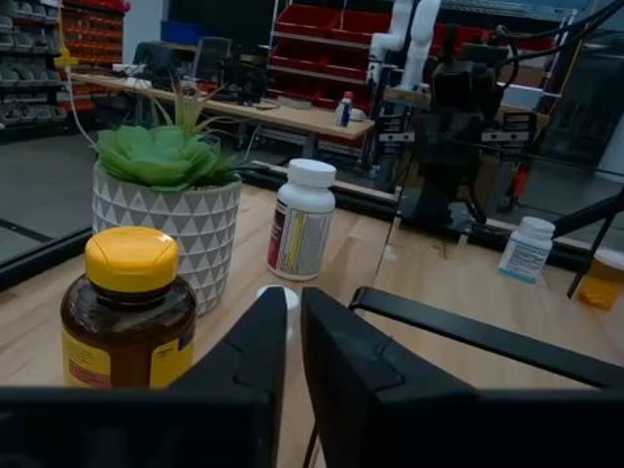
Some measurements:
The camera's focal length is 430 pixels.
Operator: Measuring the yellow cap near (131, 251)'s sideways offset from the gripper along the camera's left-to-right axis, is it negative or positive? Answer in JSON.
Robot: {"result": "negative"}
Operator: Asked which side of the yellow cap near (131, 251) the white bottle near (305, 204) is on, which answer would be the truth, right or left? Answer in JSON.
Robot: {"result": "right"}
